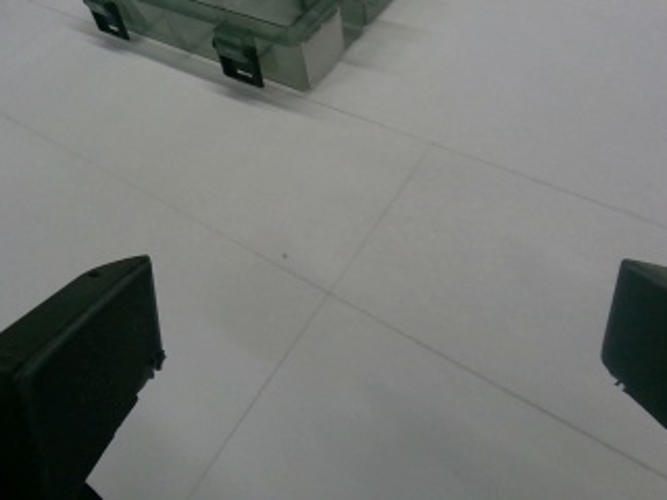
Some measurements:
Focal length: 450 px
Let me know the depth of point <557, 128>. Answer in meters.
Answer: 0.217 meters.
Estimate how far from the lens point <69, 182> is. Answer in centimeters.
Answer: 24.9 centimeters.
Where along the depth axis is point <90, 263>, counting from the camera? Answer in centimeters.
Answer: 21.9 centimeters.
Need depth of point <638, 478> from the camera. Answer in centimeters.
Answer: 14.2 centimeters.
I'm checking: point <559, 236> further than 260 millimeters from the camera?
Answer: Nope.
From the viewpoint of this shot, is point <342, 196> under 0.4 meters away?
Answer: Yep.
